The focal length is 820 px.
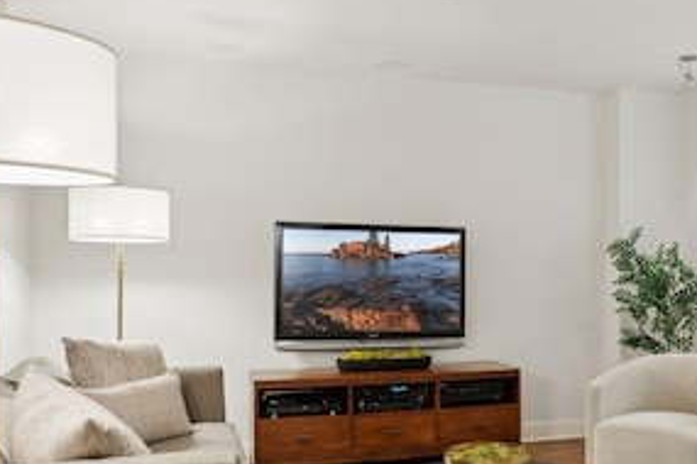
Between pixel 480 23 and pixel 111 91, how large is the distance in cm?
317

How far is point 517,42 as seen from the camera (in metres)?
4.84

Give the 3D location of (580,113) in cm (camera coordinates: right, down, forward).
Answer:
(175, -90, 607)

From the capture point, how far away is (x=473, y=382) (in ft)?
17.1

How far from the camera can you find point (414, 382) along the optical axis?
5110mm

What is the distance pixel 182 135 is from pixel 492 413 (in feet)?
8.76

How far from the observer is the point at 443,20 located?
450 centimetres

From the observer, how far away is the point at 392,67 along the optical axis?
5557 mm

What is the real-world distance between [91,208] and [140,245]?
4.12 ft

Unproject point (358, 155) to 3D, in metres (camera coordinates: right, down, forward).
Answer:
(0.09, -0.52, 5.79)

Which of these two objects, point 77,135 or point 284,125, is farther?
point 284,125

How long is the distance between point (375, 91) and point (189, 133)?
124cm

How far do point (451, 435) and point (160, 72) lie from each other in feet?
9.68

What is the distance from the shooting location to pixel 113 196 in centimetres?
437

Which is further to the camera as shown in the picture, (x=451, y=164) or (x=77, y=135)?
(x=451, y=164)

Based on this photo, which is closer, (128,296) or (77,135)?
(77,135)

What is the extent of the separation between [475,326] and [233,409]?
1.72 m

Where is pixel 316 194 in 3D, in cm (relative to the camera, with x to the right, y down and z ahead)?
(-19, -25, 572)

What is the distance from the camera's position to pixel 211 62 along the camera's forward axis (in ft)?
18.6

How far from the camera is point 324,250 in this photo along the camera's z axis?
559 cm

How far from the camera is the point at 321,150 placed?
576 cm
